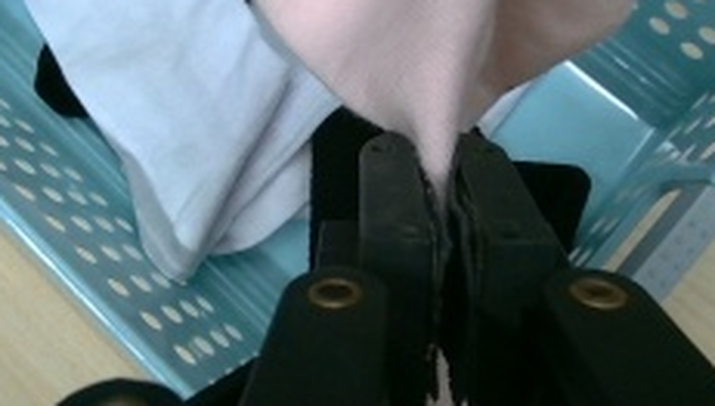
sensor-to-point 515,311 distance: 79 mm
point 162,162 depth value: 260 mm
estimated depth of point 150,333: 203 mm
